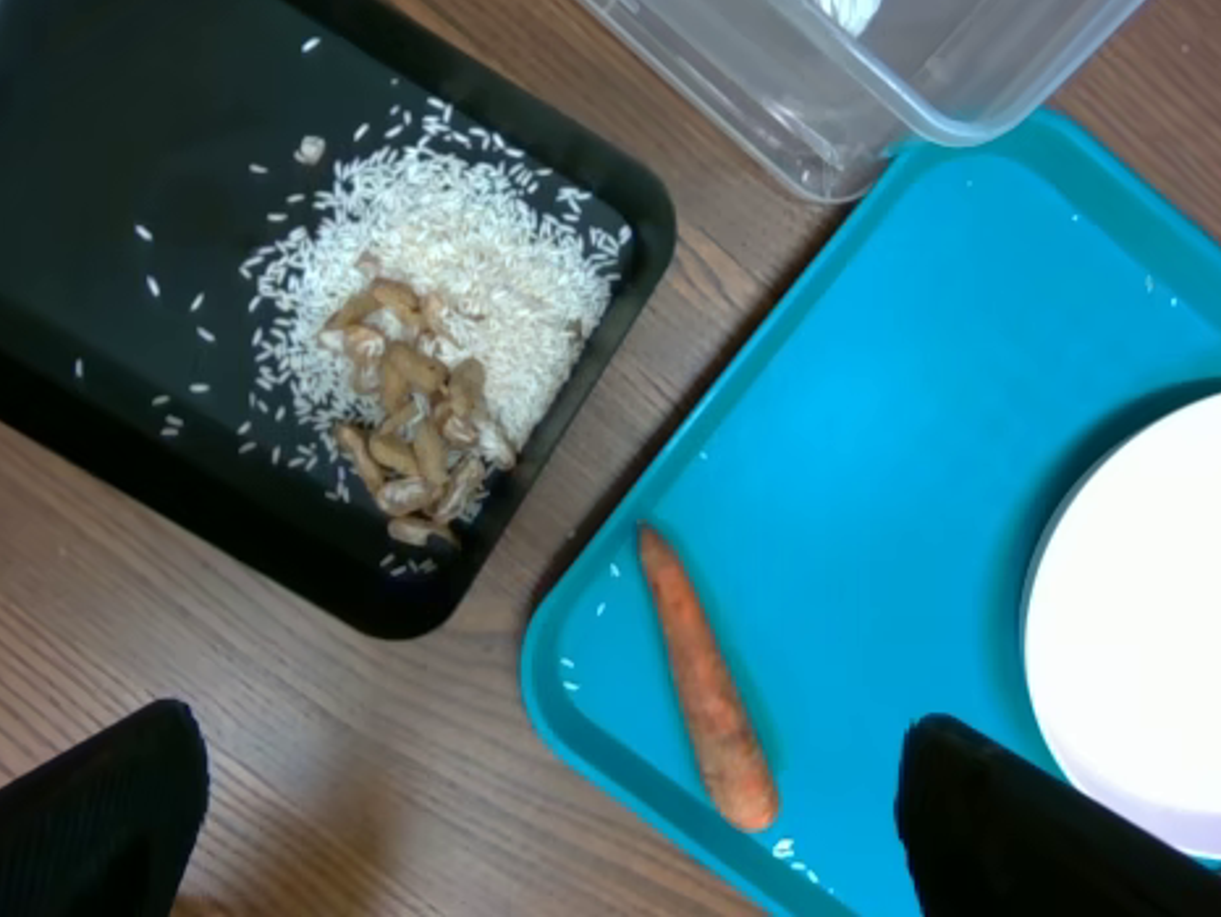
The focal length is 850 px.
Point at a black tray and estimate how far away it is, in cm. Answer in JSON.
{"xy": [137, 82], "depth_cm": 31.2}
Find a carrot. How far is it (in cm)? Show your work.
Location: (737, 774)
Edges: (640, 539), (758, 828)
Size in pixels = √((758 - 640)² + (828 - 539)²) = 312 px
Real size ≈ 11.9 cm
Distance = focal length × real size / size in pixels = 850 × 11.9 / 312 = 32.4 cm
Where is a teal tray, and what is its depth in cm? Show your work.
Location: (1015, 313)
Edges: (658, 827), (1186, 223)
Size in pixels = √((1186 - 658)² + (827 - 223)²) = 802 px
Real size ≈ 30.1 cm
Distance = focal length × real size / size in pixels = 850 × 30.1 / 802 = 31.9 cm
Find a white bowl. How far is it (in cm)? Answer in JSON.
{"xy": [1209, 614], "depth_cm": 33.8}
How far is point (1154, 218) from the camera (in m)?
0.309
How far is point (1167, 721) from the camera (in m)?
0.343
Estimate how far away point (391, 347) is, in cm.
30.3
